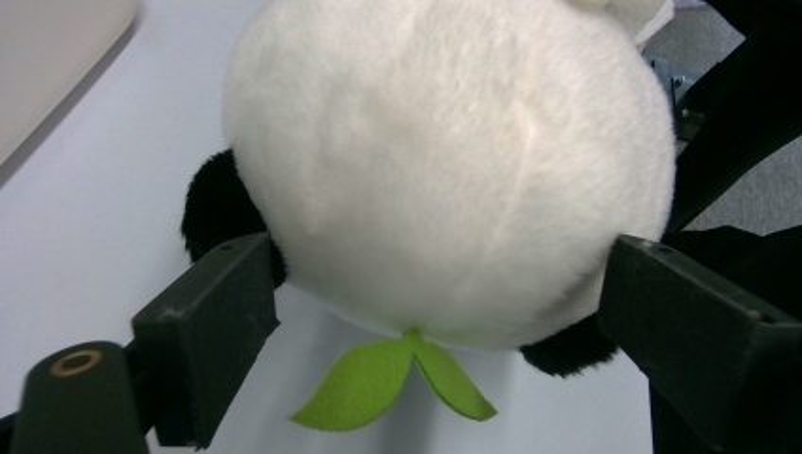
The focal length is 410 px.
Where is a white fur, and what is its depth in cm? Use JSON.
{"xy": [449, 125], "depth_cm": 9.7}
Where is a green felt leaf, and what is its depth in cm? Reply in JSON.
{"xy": [458, 392], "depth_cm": 9.1}
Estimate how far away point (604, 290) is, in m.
0.097
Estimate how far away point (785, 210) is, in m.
1.167
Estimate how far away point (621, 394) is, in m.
0.188
